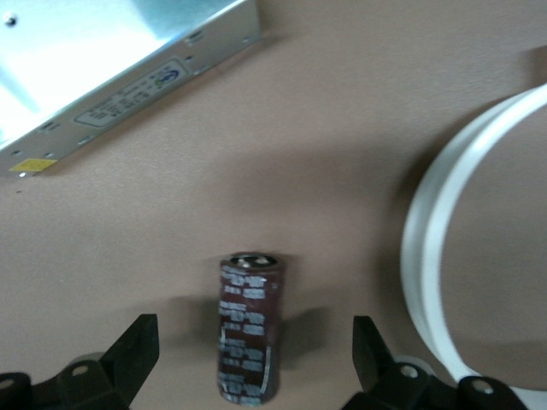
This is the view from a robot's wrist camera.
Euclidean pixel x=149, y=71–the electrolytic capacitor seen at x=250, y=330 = 111 mm
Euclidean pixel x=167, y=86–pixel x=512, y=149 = 162 mm
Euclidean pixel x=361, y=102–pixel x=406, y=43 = 33 mm
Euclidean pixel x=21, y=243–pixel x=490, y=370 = 245 mm
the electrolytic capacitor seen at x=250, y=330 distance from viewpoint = 139 mm
